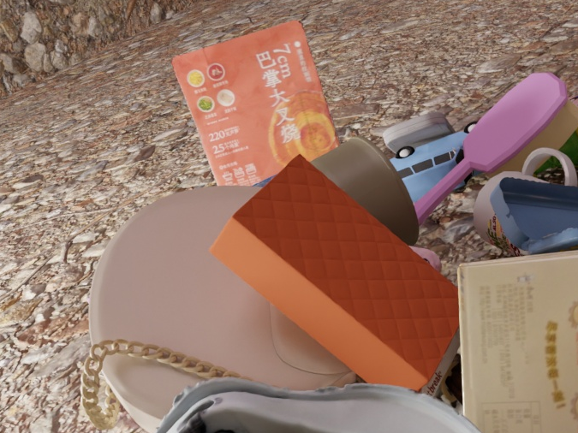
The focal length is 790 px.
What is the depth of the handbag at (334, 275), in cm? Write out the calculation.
Edges: (247, 201), (450, 369)
Actual size across the line of sight: about 19.4 cm
Apparent size = sqrt((450 - 247)^2 + (369 - 201)^2) = 264 px
Depth = focal length * actual size / apparent size = 790 * 19.4 / 264 = 58.1 cm
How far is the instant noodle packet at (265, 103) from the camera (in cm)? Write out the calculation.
Edges: (230, 39), (275, 174)
Actual size across the line of sight: about 17.4 cm
Apparent size = sqrt((275 - 230)^2 + (174 - 39)^2) = 142 px
Depth = focal length * actual size / apparent size = 790 * 17.4 / 142 = 96.8 cm
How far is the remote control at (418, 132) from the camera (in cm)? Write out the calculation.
Edges: (384, 144), (447, 120)
Actual size across the line of sight: about 8.2 cm
Apparent size = sqrt((447 - 384)^2 + (144 - 120)^2) = 67 px
Depth = focal length * actual size / apparent size = 790 * 8.2 / 67 = 96.7 cm
